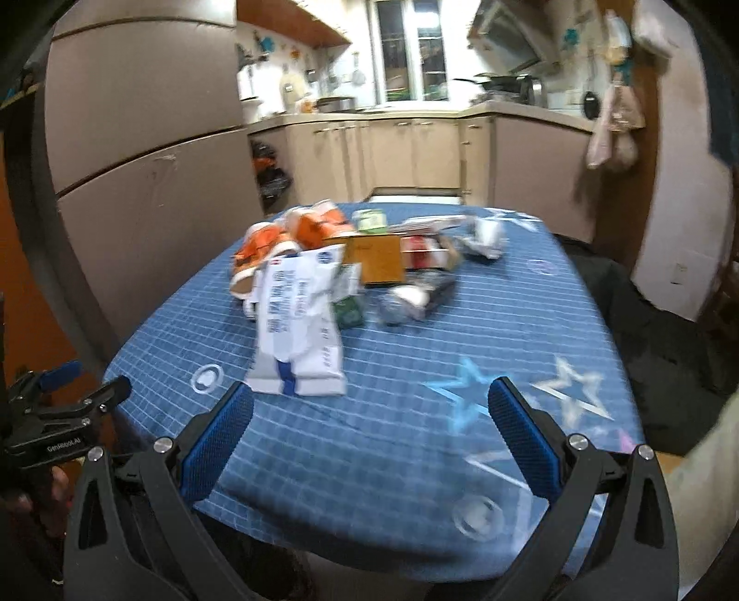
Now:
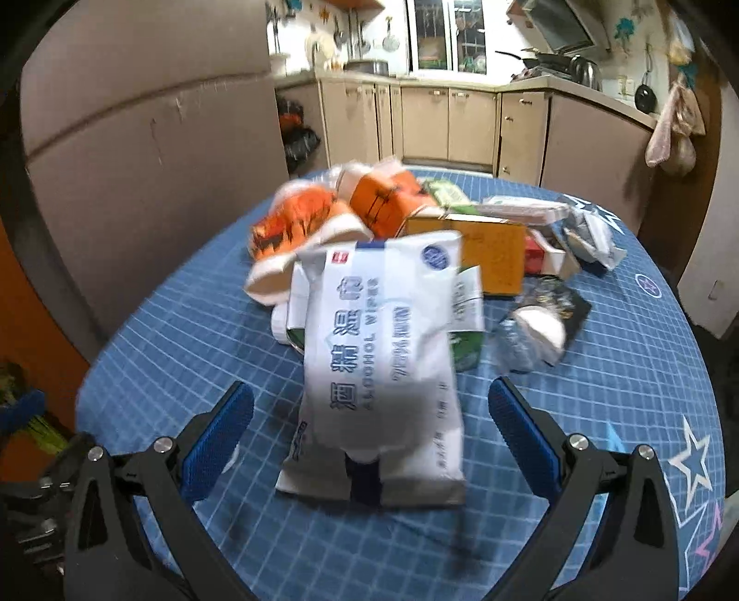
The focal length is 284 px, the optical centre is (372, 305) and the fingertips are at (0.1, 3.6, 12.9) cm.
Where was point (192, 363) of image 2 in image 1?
[195, 338]
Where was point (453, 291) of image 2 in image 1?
[333, 274]
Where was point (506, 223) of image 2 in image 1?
[393, 234]
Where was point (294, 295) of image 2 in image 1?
[255, 286]
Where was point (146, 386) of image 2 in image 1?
[162, 355]
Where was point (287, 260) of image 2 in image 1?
[253, 269]
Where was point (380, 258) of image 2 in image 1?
[295, 260]
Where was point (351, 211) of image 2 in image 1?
[292, 238]
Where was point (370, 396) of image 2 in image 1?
[286, 324]
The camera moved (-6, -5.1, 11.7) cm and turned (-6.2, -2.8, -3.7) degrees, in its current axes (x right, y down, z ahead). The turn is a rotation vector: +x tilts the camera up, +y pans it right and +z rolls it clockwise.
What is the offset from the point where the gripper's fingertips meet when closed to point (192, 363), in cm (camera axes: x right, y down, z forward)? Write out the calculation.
Same point in image 1: (195, 338)
Lens distortion: too large to triangulate
Depth by eye ≈ 18.3 cm
Right of the camera ≈ -13.9 cm
Down from the camera ≈ 4.5 cm
From the fingertips = (right, down, depth) - fingertips = (-13.9, 4.5, 18.3) - (0.1, 3.6, 12.9) = (-14.0, 0.9, 5.4) cm
Would the fingertips close on that exact spot? no
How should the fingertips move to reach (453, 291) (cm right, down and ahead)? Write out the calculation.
Same point in image 1: (333, 274)
Lens distortion: small
Corrected for the turn = (333, 274) rotated by (6.2, 2.8, 3.7) degrees = (350, 241)
Parallax in x = 350 - 453 = -103 px
Pixels from centre = 350 - 372 = -22 px
Depth = (focal length × move right - pixels from centre × move ahead) / parallax = (284 × (-6) - (-22) × 11.7) / (-103) = (-1704 - (-257.4)) / (-103) = -1446.6 / (-103) = 14.0 cm
Right of the camera = (x - centre x) × depth / focal length = (453 - 372) × 14.0 / 284 = 4.0 cm
Down from the camera = (y - centre y) × depth / focal length = (291 - 305) × 14.0 / 284 = -0.7 cm
From the fingertips = (right, down, depth) - fingertips = (4.0, -0.7, 14.0) - (0.1, 3.6, 12.9) = (3.9, -4.3, 1.1) cm
Would the fingertips close on that exact spot? no
